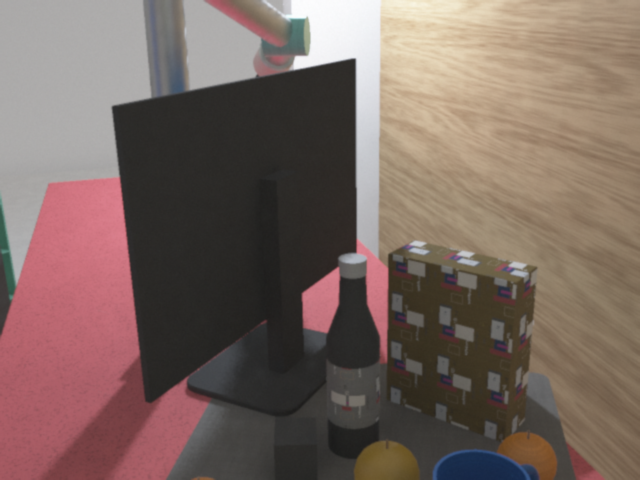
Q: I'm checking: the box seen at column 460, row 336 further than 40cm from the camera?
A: yes
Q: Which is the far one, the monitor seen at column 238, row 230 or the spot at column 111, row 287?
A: the spot at column 111, row 287
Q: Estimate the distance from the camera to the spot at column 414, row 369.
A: 88.3cm
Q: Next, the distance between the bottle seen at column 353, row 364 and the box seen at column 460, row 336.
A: 14.1cm
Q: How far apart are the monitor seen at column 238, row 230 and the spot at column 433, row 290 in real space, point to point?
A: 24.5cm
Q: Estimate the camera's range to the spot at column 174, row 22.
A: 97.1cm
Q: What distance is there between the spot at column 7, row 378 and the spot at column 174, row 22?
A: 54.3cm
